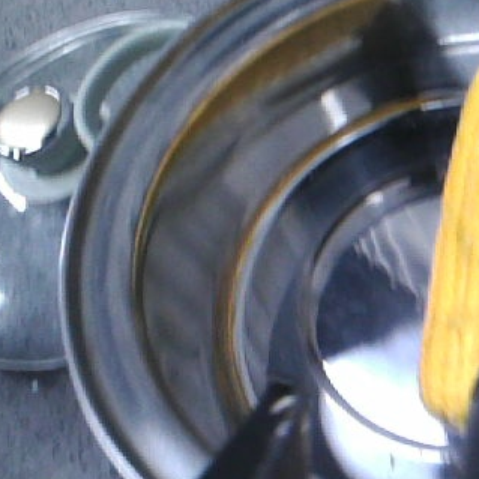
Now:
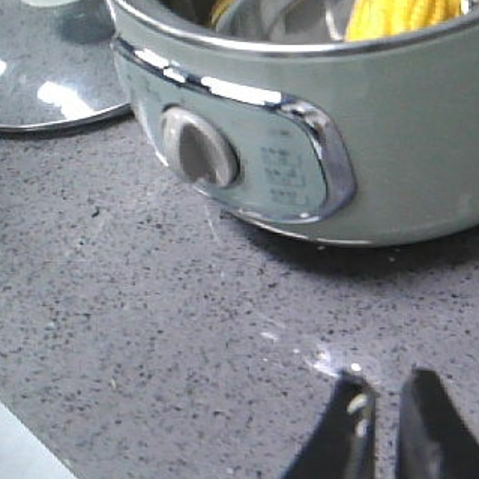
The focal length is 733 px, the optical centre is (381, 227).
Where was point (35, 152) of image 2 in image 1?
[45, 391]
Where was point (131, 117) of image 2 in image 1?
hidden
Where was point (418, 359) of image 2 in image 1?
out of view
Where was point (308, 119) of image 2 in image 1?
out of view
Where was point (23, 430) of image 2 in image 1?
out of view
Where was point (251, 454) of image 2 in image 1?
out of view
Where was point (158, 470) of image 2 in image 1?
out of view
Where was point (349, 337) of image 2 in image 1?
out of view
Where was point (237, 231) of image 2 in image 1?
out of view
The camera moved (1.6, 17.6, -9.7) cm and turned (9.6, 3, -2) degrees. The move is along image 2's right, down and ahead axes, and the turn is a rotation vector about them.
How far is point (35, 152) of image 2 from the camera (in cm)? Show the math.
Same point in image 1: (45, 391)
Lens distortion: small
Corrected for the turn = (45, 391) rotated by (-9.6, -3, 2) degrees = (-31, 519)
Parallax in y = 519 - 152 = 367 px
Pixels from centre = 519 - 227 = 292 px
Depth = (focal length × move down - pixels from centre × move ahead) / parallax = (733 × 17.6 - 292 × (-9.7)) / 367 = (12900.8 - (-2832.4)) / 367 = 15733.2 / 367 = 42.9 cm
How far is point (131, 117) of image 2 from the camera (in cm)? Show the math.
Same point in image 1: hidden, so can't triangulate
Depth ≈ 44.3 cm
